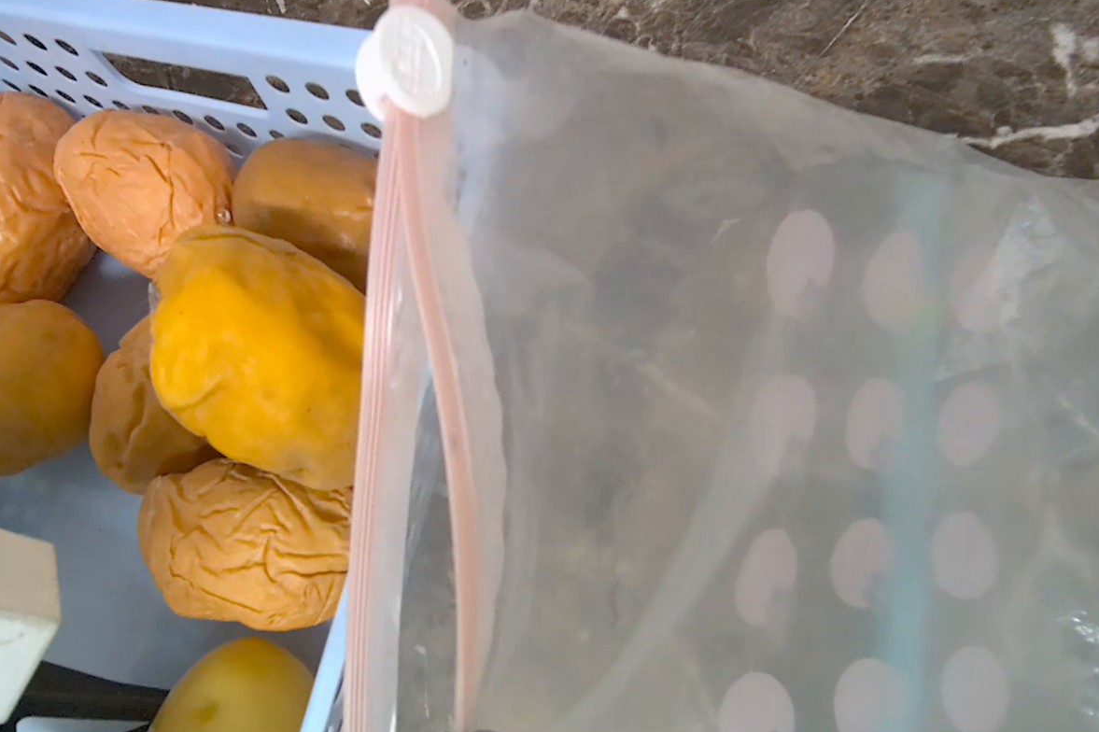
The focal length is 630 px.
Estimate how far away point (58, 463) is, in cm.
27.4
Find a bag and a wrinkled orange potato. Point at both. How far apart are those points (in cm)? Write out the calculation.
Bag: at (831, 674), depth ~ 20.8 cm
Wrinkled orange potato: at (140, 169), depth ~ 22.1 cm
Gap in the image plane ~ 28.6 cm
Depth gap = 22.1 - 20.8 = 1.3 cm
Straight-line distance = sqrt(gap in the image plane**2 + depth gap**2) = sqrt(28.6**2 + 1.3**2) = 28.6 cm
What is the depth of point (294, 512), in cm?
19.7
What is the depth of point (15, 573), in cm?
13.2
